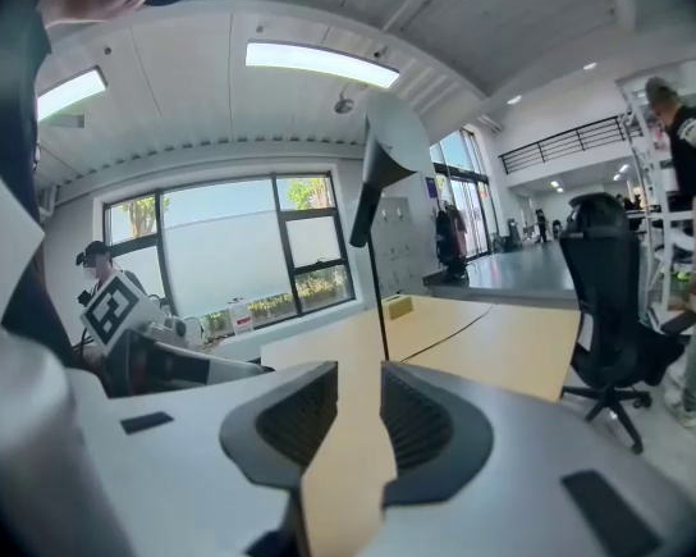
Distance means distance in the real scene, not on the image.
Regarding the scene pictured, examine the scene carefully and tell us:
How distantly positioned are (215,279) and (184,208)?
3.569 feet

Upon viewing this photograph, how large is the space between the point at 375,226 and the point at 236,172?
2069mm

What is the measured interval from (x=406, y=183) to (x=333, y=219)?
1.585 meters

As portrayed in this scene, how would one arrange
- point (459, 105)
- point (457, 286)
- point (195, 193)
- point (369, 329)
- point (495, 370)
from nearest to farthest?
point (495, 370), point (369, 329), point (459, 105), point (195, 193), point (457, 286)

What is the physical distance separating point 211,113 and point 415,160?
2407mm

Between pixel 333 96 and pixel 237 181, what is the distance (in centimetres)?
172.2

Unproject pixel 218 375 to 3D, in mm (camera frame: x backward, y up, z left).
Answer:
(-130, -77, 103)

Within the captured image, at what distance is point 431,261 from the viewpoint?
3.497 m

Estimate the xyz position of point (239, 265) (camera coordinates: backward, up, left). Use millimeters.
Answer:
(-2467, 164, 1484)

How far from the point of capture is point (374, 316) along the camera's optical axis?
1.037 meters

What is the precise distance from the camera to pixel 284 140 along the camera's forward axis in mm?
2231

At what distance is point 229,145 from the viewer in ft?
6.428

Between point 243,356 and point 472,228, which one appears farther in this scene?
point 472,228

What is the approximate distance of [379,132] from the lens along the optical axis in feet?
0.755

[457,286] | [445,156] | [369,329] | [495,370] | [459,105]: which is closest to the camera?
[495,370]

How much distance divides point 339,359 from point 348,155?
295.6cm

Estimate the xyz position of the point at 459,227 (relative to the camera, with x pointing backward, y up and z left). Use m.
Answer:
(-3.032, 0.902, -1.989)

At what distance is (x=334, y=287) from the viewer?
3.075 meters

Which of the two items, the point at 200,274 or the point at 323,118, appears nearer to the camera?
the point at 323,118

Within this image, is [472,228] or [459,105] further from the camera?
[472,228]

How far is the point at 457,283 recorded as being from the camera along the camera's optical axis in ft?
9.735

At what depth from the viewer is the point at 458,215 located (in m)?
3.032

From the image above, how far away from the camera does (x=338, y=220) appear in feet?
9.907
